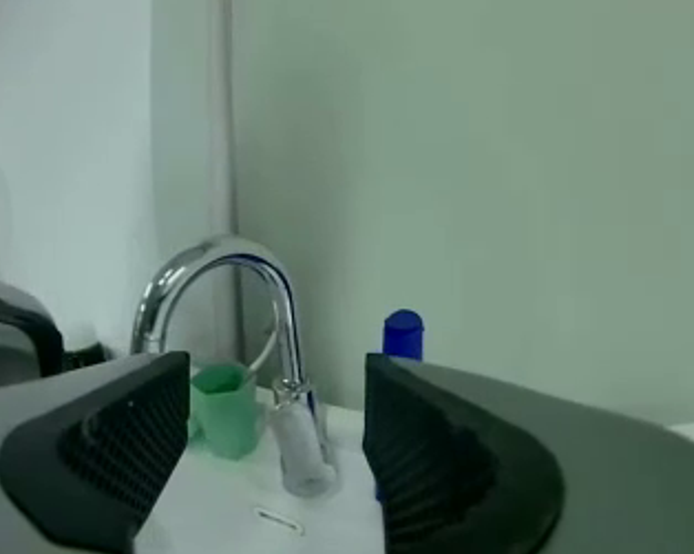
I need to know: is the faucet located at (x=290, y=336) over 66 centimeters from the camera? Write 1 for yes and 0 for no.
0

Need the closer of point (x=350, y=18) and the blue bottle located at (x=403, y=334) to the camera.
The blue bottle located at (x=403, y=334) is the nearer one.

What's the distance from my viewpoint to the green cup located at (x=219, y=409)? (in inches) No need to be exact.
Around 13 inches.

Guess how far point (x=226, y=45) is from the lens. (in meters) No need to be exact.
Its depth is about 0.48 meters.

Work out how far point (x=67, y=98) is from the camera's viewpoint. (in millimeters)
Estimated at 462 millimeters.

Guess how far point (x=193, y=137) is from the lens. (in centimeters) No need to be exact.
About 46 centimeters from the camera.

